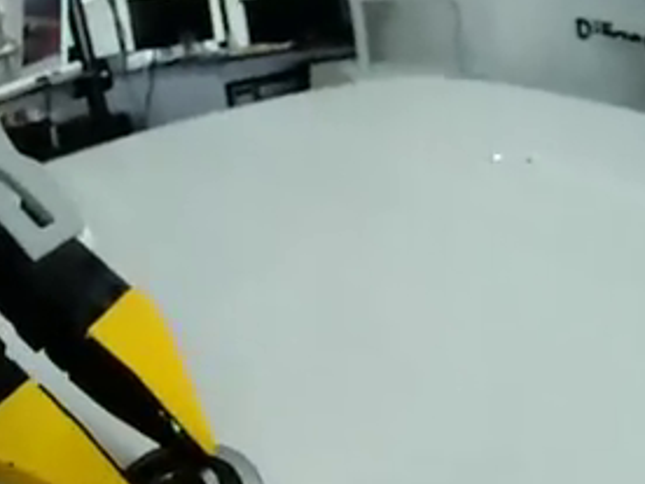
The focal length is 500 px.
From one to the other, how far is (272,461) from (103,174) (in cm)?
41.3

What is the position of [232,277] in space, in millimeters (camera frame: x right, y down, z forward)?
(-48, 19, 261)

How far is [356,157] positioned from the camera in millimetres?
469

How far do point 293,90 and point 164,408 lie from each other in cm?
225.2

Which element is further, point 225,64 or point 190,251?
point 225,64

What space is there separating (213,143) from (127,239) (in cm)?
27.3

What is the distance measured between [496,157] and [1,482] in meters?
0.480

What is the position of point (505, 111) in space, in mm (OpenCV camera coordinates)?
(290, -199, 708)

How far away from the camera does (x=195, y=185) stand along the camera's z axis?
408 millimetres

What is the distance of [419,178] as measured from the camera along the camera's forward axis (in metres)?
0.406

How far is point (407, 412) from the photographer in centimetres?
16.8

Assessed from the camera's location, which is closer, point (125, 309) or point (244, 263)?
point (125, 309)

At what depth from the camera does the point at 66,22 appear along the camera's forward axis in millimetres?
586

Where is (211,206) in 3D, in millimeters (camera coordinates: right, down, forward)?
(-82, -26, 359)

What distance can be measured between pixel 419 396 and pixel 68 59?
0.662m

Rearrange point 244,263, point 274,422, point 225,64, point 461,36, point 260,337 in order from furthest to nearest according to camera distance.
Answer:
1. point 225,64
2. point 461,36
3. point 244,263
4. point 260,337
5. point 274,422

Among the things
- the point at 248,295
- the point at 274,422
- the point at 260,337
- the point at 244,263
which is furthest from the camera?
the point at 244,263

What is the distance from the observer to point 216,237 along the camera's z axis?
0.307 metres

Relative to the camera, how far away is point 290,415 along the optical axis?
0.166 meters

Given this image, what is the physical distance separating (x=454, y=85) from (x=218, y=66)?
4.376 ft

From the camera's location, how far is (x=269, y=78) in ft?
7.007

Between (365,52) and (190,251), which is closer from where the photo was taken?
(190,251)

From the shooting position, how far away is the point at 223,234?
0.313 meters
